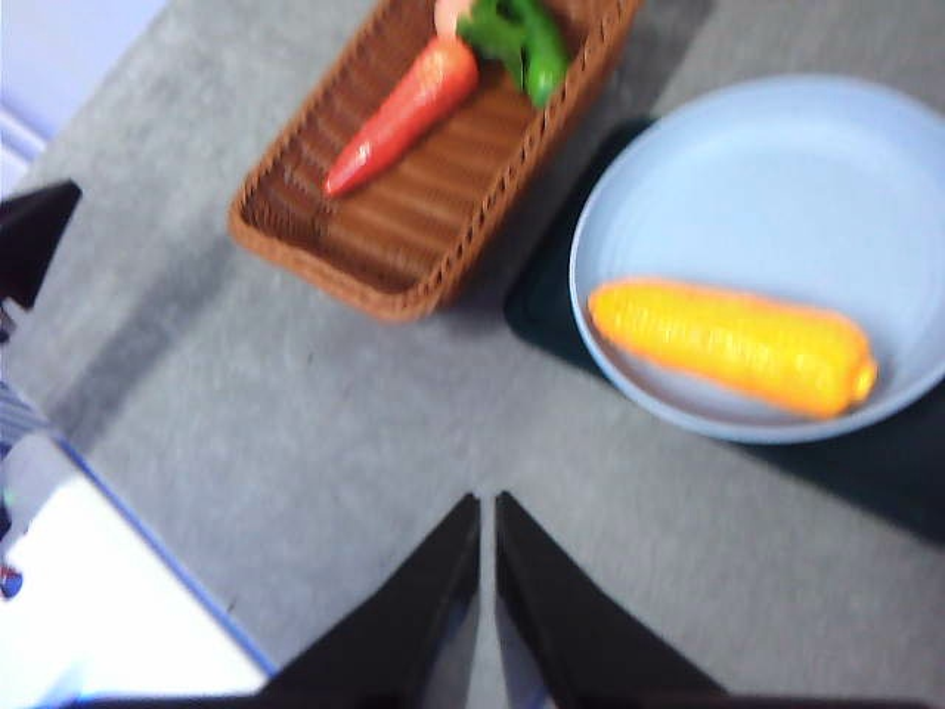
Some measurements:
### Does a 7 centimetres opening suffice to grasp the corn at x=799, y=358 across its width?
Yep

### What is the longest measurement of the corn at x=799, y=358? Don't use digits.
Thirteen centimetres

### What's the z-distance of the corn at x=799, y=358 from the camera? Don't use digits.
Twenty-nine centimetres

